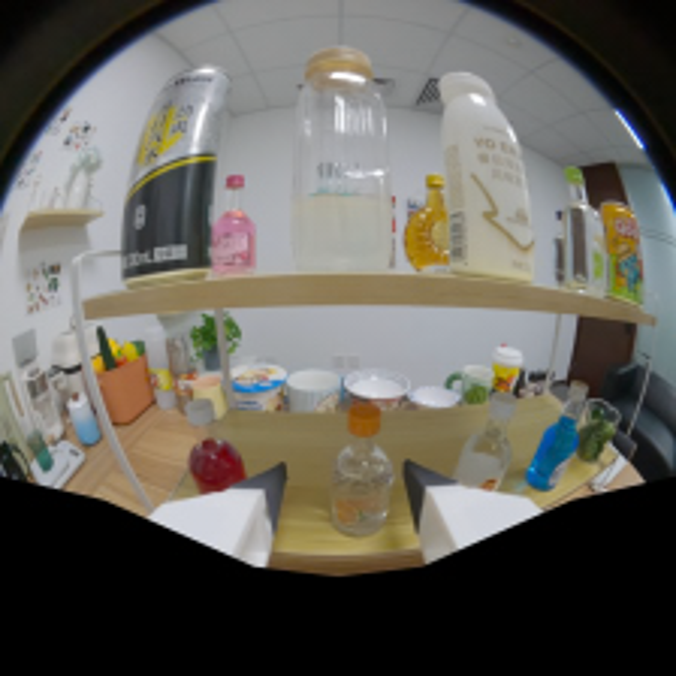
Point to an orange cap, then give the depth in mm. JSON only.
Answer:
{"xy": [363, 420], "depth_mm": 128}

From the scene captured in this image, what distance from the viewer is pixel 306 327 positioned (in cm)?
197.8

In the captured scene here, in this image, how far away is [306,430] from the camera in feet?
0.921

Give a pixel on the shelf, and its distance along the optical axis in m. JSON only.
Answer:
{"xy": [363, 291], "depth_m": 0.088}

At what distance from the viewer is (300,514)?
16.7 cm

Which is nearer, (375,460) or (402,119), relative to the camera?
(375,460)

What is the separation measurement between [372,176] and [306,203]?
0.031 m

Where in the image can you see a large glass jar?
[342, 167]

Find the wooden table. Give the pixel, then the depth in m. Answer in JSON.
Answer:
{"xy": [303, 454], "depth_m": 0.241}

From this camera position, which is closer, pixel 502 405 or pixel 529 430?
pixel 502 405

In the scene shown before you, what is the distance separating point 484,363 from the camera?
2071 millimetres

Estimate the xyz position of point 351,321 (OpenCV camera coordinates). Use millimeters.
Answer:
(100, -138, 1969)

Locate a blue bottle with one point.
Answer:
[550,454]

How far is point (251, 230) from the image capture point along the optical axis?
0.698 feet

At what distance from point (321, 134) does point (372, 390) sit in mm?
523

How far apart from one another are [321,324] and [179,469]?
1.642 m

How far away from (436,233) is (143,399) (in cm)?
72.8

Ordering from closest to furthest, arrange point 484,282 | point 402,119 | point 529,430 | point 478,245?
point 484,282
point 478,245
point 529,430
point 402,119

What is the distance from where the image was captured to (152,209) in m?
0.087

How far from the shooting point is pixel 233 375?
55.4 centimetres

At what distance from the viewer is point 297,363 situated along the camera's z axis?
80.93 inches

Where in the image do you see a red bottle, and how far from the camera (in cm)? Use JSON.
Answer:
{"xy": [215, 463], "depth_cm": 13.6}

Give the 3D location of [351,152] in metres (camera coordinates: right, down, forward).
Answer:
(0.006, -0.080, 0.091)
